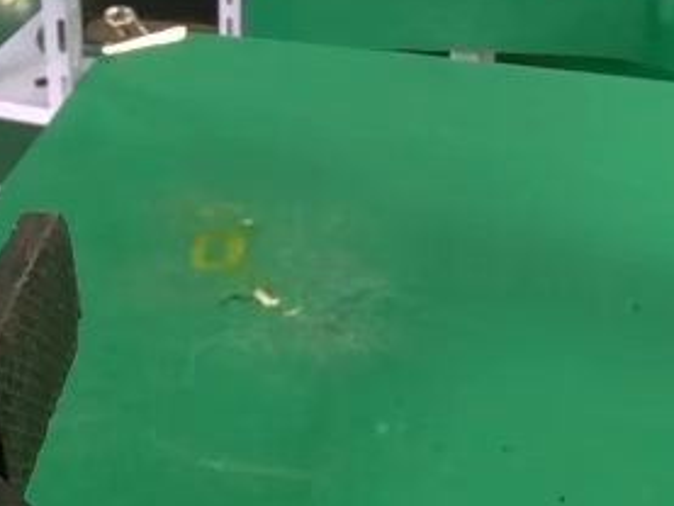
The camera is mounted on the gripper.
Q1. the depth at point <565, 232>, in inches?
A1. 26.4 inches

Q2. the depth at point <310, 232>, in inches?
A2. 25.8 inches

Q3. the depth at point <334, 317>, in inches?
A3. 23.6 inches

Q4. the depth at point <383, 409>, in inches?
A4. 21.6 inches

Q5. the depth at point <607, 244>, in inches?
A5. 26.1 inches

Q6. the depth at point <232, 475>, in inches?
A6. 20.1 inches

